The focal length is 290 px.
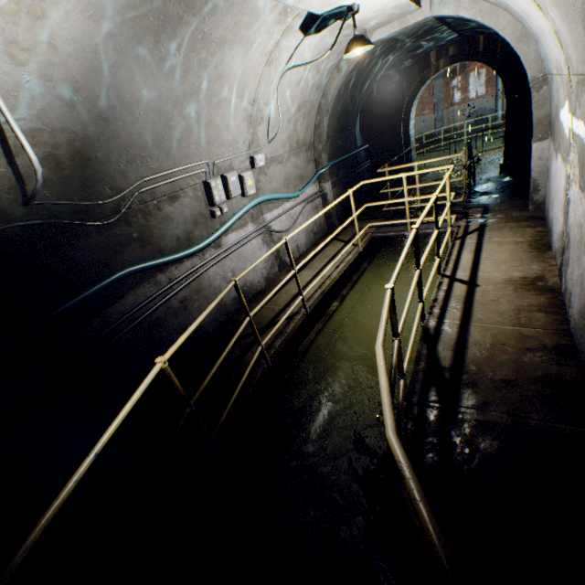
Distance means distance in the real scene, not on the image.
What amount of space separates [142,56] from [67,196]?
1530mm

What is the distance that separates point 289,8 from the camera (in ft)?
11.8

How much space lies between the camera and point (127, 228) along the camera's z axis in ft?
11.8

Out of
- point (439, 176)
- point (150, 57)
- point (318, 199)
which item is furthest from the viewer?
point (439, 176)

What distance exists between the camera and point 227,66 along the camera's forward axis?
3.79 meters

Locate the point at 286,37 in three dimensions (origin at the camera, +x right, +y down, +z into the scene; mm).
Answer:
(-84, -3614, 4152)

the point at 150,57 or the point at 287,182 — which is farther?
the point at 287,182

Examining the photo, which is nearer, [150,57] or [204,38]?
[150,57]

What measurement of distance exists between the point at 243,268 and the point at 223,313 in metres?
0.96

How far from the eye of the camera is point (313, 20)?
4.14 m

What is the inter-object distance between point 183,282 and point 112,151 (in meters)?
1.88

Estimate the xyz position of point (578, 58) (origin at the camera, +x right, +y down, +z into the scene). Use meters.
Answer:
(2.31, -1.90, 2.37)

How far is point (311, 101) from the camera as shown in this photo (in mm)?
6238

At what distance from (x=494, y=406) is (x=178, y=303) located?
13.1ft

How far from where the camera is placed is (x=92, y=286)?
311cm

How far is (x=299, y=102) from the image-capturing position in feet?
19.3

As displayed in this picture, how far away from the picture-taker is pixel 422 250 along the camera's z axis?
25.4 feet

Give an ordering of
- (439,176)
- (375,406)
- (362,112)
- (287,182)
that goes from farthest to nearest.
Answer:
(439,176) → (362,112) → (287,182) → (375,406)

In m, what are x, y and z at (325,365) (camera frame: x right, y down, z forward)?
(0.57, 1.24, 4.97)

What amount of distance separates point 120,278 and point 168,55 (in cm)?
243

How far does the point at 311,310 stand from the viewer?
195 inches

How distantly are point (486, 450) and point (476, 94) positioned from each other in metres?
27.6

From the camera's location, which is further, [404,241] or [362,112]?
[362,112]
